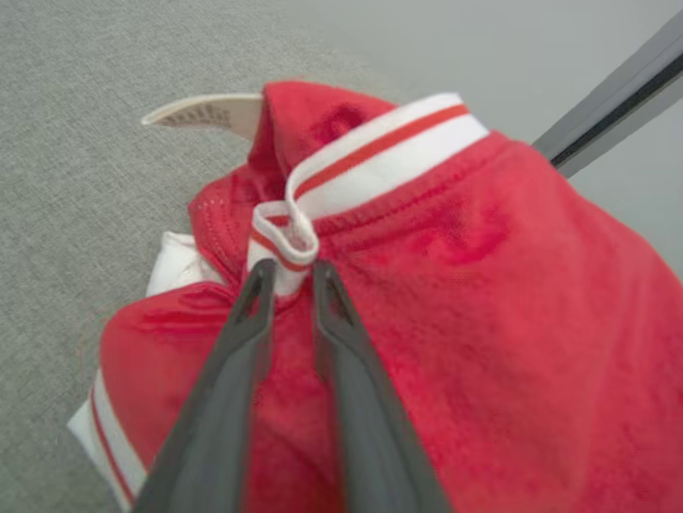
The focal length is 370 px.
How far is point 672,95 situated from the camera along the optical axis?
40.6 centimetres

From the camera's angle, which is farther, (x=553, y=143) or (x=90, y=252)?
(x=553, y=143)

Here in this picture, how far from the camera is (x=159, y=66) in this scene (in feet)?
0.588

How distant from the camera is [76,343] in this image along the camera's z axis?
108mm

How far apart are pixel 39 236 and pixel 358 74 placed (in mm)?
235

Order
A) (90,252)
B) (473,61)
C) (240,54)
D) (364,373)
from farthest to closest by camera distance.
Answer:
(473,61)
(240,54)
(90,252)
(364,373)

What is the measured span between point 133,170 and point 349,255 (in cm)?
10.7

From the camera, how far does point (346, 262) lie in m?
0.096

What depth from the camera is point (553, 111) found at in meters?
0.474

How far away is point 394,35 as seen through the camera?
1.711 ft

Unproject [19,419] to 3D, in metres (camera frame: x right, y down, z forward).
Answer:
(-0.092, 0.047, 0.094)

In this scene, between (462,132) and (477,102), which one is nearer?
(462,132)

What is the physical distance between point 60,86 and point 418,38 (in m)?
0.479

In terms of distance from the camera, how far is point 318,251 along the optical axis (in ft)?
0.307

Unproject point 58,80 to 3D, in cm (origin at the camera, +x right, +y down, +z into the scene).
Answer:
(-12.7, -7.9, 14.9)

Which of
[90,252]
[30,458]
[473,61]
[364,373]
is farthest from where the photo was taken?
[473,61]

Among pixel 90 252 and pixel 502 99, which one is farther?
pixel 502 99

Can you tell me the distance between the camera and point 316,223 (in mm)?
95

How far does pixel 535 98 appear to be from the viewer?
476 mm

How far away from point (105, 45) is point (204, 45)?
0.054 m

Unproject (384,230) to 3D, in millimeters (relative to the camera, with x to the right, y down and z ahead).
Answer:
(10, -7, 93)

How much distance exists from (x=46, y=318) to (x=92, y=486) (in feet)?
0.173

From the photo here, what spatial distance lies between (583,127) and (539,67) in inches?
3.55
